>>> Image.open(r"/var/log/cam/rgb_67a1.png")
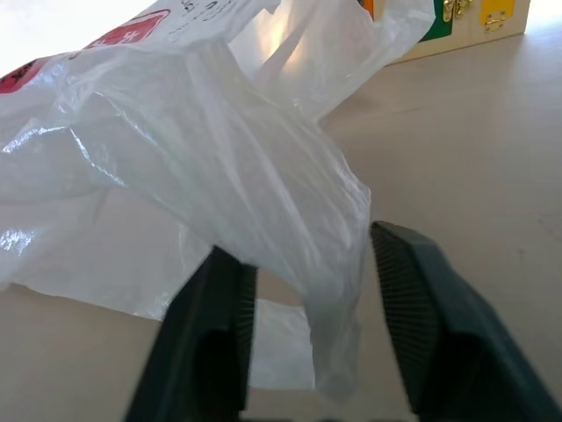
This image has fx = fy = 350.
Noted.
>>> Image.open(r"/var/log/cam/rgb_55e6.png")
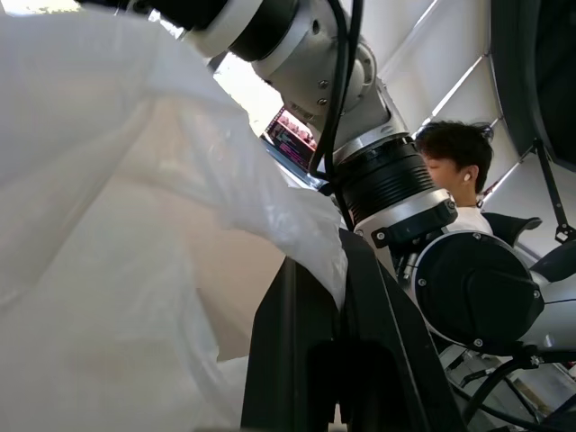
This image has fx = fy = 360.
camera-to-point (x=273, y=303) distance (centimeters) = 7
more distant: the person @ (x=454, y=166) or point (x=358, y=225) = person @ (x=454, y=166)
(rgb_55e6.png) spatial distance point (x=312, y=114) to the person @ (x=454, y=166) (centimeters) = 82
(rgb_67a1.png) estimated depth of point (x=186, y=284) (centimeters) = 7
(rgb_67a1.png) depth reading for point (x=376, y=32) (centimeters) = 28
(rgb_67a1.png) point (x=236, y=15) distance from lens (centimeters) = 20
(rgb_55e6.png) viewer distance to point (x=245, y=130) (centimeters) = 8
